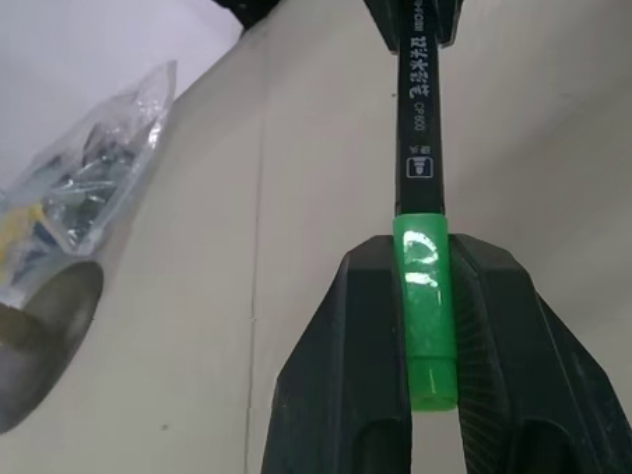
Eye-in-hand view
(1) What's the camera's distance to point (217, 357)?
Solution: 335 millimeters.
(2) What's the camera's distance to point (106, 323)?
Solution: 490 millimeters.
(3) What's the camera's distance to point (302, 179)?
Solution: 369 millimeters.
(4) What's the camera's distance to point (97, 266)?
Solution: 565 millimeters.
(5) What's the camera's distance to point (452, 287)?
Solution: 86 millimeters.
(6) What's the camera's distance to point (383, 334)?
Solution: 69 millimeters.
